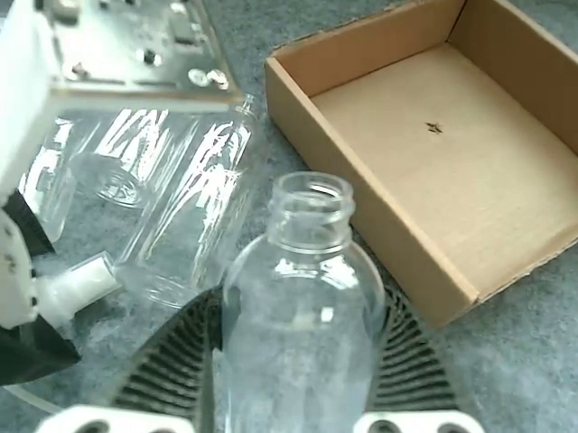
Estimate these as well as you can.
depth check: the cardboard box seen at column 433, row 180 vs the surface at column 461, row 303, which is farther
The cardboard box seen at column 433, row 180

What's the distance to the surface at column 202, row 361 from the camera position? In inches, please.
3.7in

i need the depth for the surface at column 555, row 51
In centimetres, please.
23.0cm

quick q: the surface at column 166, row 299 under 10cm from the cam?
No

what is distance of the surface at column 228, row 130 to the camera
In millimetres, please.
236mm

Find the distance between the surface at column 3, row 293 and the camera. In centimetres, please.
11.9cm

